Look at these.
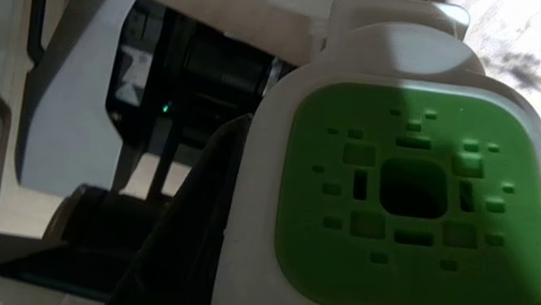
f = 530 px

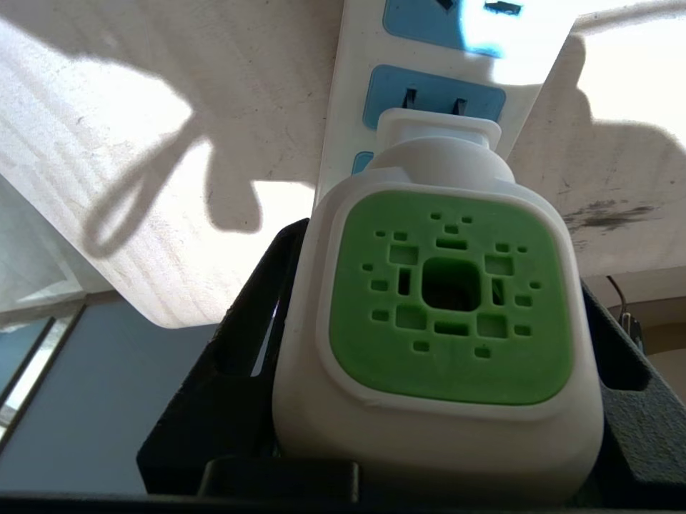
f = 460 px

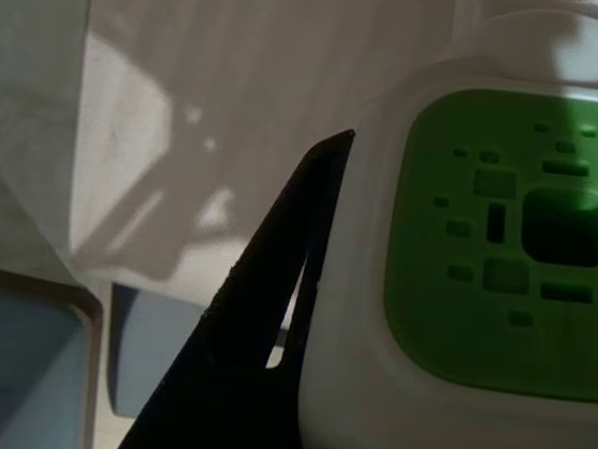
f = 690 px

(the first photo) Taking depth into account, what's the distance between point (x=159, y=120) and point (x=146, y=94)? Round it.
~2 in
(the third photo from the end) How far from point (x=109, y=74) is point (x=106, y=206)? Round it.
~21 in
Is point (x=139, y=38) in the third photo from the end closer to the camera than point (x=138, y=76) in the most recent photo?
no
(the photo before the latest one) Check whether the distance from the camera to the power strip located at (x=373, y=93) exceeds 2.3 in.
yes
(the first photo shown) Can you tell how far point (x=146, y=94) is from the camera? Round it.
~38 in
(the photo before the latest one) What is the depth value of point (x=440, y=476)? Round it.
~3 in
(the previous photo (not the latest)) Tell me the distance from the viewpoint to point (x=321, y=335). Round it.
~3 in
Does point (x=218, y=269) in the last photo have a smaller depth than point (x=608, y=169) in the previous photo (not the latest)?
no
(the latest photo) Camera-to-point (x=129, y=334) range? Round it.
~40 in
